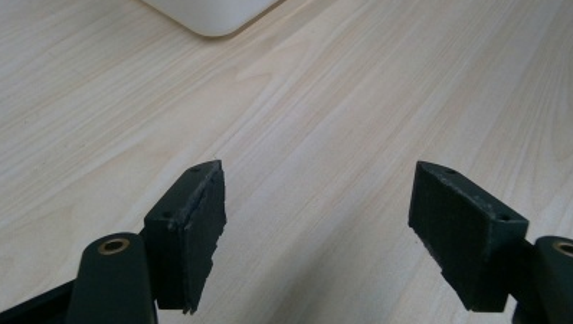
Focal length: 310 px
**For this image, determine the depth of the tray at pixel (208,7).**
about 193 millimetres

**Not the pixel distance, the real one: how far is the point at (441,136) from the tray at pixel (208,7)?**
about 161 millimetres

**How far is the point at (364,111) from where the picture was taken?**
about 189 millimetres

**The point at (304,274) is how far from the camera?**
about 141 millimetres

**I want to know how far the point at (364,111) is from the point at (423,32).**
about 93 millimetres

